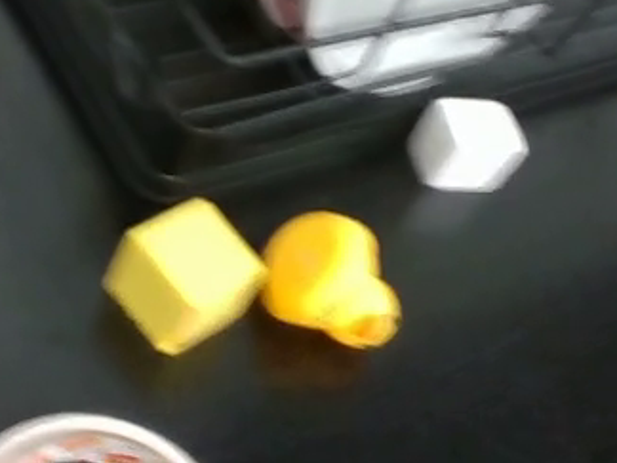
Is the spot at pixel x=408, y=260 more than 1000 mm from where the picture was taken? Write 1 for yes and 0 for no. 0
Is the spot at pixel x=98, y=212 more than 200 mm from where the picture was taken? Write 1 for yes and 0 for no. 1
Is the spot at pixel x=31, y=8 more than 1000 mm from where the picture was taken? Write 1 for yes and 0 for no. 0
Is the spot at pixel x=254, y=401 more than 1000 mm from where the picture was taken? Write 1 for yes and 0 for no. 0
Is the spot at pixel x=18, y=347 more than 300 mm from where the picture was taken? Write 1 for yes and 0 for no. 1
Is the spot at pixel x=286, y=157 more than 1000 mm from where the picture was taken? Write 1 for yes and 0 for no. 0
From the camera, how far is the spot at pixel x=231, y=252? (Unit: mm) 423 mm
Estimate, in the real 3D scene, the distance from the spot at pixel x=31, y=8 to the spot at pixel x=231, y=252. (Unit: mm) 161 mm
